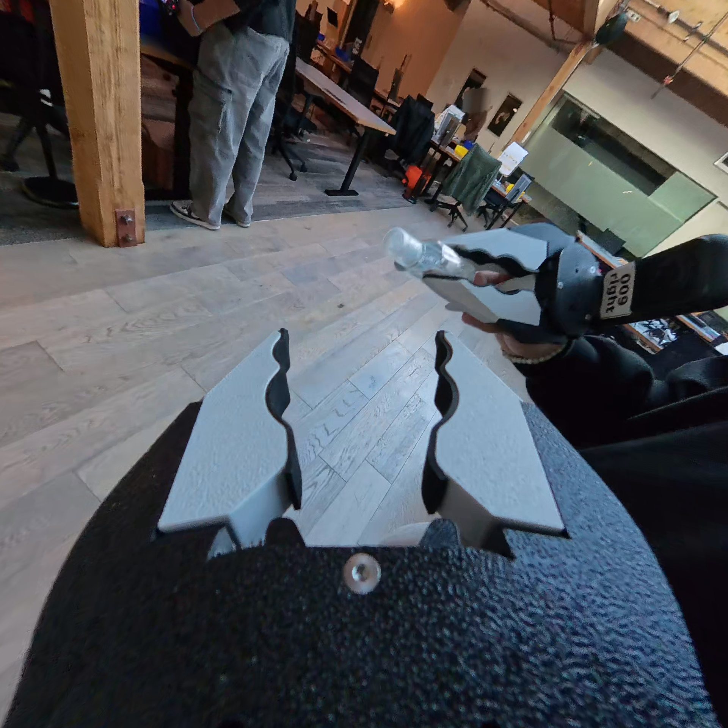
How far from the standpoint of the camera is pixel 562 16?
195.76 inches

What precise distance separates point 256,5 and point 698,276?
1.852 metres

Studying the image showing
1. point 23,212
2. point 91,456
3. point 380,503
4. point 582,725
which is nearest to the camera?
point 582,725

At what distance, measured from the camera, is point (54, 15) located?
978 mm

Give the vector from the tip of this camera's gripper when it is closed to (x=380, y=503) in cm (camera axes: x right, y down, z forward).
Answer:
(7.0, 60.4, 114.0)

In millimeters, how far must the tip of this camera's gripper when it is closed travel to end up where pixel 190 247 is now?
1977

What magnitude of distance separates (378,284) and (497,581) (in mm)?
2539

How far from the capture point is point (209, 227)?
1.895 meters

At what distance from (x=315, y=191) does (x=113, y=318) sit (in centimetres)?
248.9

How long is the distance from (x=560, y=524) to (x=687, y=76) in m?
8.239

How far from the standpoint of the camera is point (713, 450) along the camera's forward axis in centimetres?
23.0

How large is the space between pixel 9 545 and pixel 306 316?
4.621ft

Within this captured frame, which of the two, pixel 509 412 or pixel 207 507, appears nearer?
pixel 207 507

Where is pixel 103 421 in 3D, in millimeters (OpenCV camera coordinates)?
(-867, 193, 1017)

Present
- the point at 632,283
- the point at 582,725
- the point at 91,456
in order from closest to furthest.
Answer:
the point at 582,725 → the point at 632,283 → the point at 91,456

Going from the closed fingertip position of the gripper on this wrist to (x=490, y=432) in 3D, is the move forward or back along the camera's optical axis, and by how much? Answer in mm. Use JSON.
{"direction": "back", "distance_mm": 71}

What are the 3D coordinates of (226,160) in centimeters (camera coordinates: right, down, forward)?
(-74.0, -109.5, 164.4)

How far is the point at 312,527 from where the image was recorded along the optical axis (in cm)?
111.0

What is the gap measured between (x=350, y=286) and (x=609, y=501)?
229.4 cm

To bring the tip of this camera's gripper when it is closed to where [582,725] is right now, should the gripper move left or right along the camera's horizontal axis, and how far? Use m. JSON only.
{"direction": "right", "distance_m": 0.026}

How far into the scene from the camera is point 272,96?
5.358 feet

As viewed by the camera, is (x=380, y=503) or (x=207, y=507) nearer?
(x=207, y=507)

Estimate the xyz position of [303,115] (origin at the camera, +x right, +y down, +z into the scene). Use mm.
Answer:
(-537, -2223, 2728)

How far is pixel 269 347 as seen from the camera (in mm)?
117

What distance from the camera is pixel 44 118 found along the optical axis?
1.326m

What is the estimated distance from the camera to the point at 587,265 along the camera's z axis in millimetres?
252
